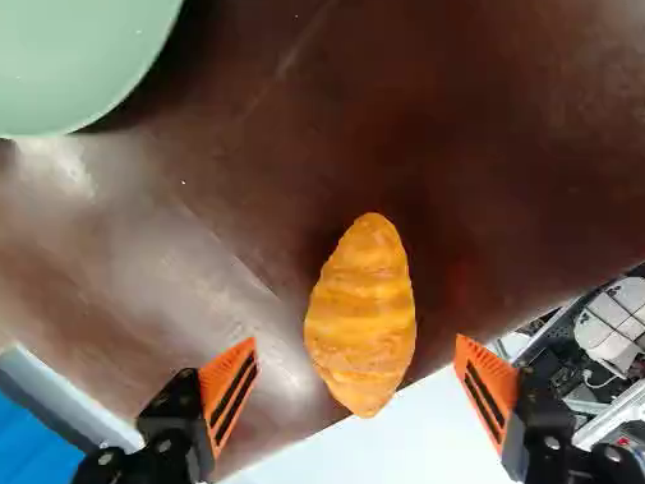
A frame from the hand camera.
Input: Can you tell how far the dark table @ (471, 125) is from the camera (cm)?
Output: 15.5 cm
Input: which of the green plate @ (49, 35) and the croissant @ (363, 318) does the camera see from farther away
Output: the green plate
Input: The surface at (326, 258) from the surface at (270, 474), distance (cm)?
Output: 175.6 cm
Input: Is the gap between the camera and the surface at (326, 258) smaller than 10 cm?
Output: no
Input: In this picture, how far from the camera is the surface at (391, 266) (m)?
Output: 0.158 m
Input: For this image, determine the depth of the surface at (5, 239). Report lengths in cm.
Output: 24.9 cm
